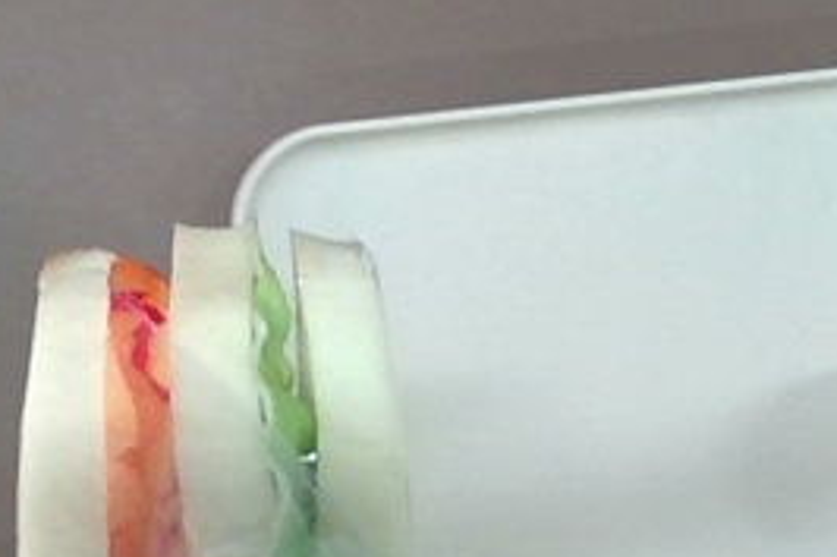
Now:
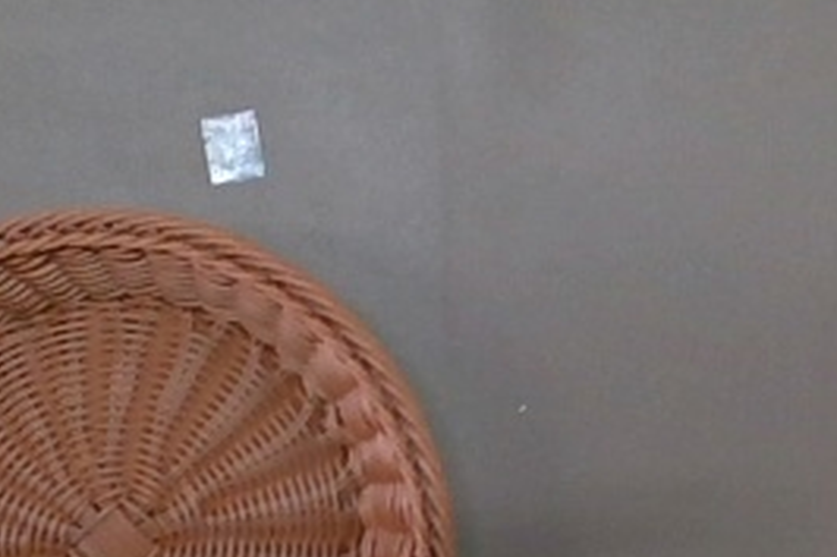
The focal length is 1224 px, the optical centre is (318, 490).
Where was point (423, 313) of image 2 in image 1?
out of view
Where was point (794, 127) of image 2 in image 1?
out of view
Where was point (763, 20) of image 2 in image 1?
out of view
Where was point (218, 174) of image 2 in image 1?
out of view
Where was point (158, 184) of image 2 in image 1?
out of view
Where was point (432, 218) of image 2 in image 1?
out of view
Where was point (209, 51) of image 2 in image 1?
out of view
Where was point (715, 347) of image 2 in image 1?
out of view
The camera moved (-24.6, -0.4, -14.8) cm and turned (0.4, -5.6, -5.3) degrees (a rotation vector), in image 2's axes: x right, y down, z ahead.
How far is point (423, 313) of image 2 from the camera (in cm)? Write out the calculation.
Same point in image 1: out of view, so can't triangulate
Depth by eye ≈ 55.9 cm
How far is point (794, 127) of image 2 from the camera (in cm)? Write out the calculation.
Same point in image 1: out of view, so can't triangulate
Depth by eye ≈ 54.6 cm
